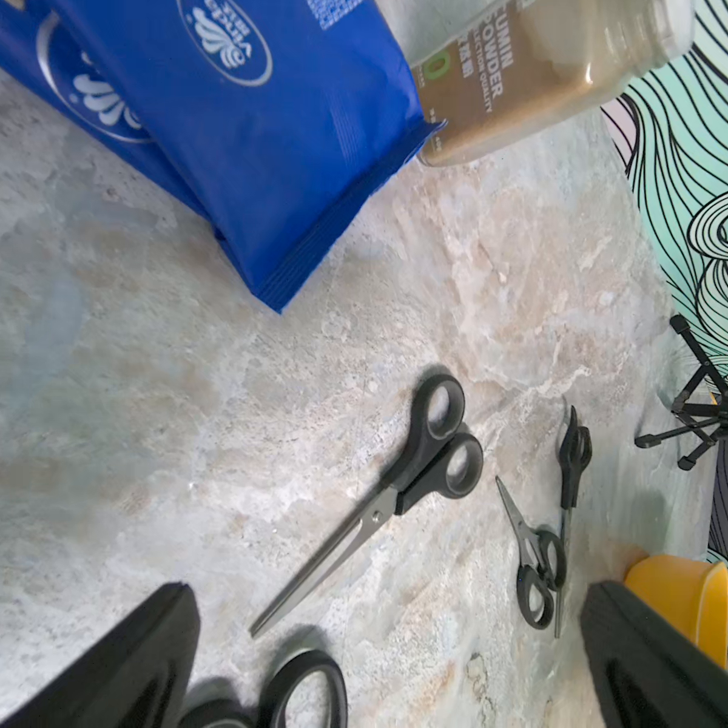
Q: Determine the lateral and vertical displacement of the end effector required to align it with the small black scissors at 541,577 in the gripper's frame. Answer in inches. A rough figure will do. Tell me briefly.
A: It's 4 in to the right and 6 in down.
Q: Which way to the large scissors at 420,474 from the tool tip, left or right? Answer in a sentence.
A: The lateral correction needed for the large scissors at 420,474 is to the right.
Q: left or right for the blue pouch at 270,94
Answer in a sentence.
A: To grasp the blue pouch at 270,94, the jaws have to slide left.
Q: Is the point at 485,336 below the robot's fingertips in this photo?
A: No.
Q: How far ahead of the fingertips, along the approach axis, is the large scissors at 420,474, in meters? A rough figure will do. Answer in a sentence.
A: The approach-axis offset between the TCP and the large scissors at 420,474 is 0.09 m.
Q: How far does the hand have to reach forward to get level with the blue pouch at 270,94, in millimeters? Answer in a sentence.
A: Along the tool axis, the blue pouch at 270,94 sits beyond the tool tip by 80 mm.
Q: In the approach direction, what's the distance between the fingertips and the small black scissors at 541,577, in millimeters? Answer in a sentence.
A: Projected onto the approach axis, the distance from the fingertips to the small black scissors at 541,577 comes to 131 mm.
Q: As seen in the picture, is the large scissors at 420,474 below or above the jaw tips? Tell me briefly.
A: The large scissors at 420,474 appears above the jaw tips in the picture.
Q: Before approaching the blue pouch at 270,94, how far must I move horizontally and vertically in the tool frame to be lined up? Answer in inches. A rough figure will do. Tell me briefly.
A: Move 1 in to the left and 4 in up.
